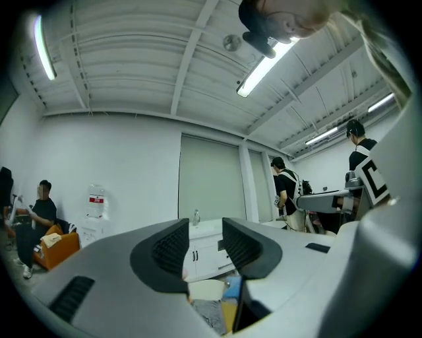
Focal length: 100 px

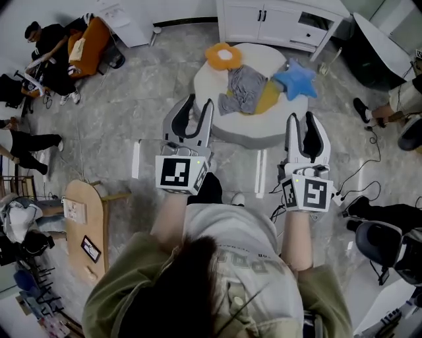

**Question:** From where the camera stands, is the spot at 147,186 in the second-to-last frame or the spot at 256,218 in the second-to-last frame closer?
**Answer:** the spot at 147,186 in the second-to-last frame

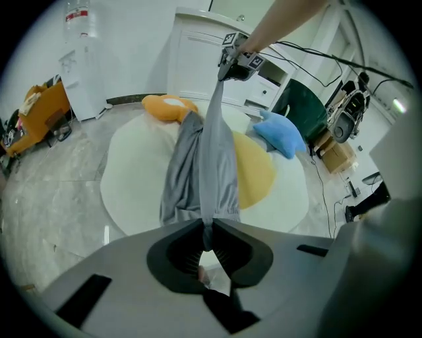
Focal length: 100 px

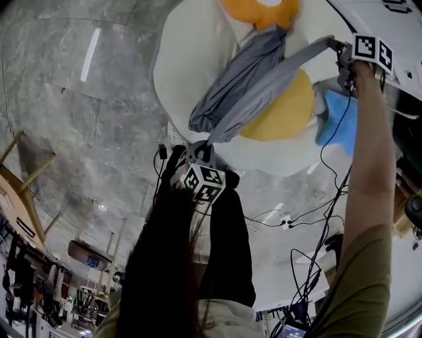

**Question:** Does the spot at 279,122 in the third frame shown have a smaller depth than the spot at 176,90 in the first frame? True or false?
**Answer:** true

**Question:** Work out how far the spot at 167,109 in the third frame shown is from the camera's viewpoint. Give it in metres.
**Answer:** about 0.36 m

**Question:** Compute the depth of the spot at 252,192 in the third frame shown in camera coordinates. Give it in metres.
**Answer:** about 0.29 m

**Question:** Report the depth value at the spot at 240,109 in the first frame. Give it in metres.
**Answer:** about 1.84 m

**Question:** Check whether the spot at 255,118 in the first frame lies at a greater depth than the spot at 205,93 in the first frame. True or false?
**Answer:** true

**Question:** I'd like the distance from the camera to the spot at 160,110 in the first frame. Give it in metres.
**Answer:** about 1.55 m

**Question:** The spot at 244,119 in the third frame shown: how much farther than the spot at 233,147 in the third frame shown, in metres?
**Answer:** about 0.25 m

